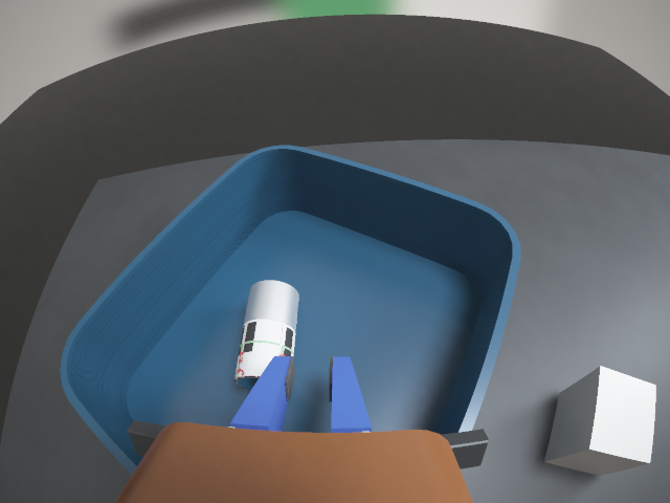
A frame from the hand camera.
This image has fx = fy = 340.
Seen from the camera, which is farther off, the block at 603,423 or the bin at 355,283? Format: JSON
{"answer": "bin"}
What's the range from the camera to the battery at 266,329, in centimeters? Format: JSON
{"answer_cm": 14.7}
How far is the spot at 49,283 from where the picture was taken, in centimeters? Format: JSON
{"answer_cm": 20.3}
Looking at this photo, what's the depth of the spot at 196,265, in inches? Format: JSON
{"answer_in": 7.2}
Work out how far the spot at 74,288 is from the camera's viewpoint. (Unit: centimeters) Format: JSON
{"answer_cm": 19.9}
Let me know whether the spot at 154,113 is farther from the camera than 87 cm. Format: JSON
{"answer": true}
